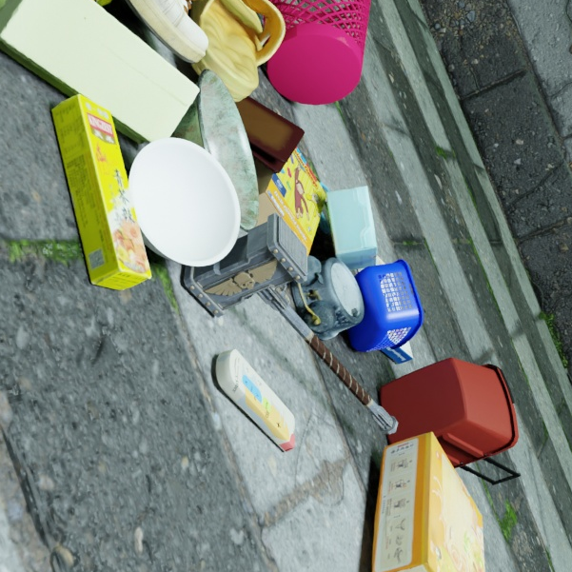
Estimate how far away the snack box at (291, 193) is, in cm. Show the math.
Edges: (300, 151), (301, 242)
Actual size across the line of sight ≈ 10.1 cm
Size in pixels = √((301 - 300)² + (242 - 151)²) = 91 px
Focal length ≈ 870 px
Depth = focal length × actual size / size in pixels = 870 × 10.1 / 91 = 96.6 cm
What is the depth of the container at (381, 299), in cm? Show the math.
Edges: (384, 263), (384, 350)
Actual size across the line of sight ≈ 10.5 cm
Size in pixels = 350 - 263 = 87 px
Depth = focal length × actual size / size in pixels = 870 × 10.5 / 87 = 105.0 cm
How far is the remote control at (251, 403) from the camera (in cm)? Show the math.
Edges: (215, 356), (294, 447)
Actual size across the line of sight ≈ 10.8 cm
Size in pixels = √((294 - 215)² + (447 - 356)²) = 121 px
Depth = focal length × actual size / size in pixels = 870 × 10.8 / 121 = 77.7 cm
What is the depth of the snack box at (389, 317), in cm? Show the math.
Edges: (398, 259), (398, 363)
Actual size across the line of sight ≈ 14.5 cm
Size in pixels = 363 - 259 = 104 px
Depth = focal length × actual size / size in pixels = 870 × 14.5 / 104 = 121.3 cm
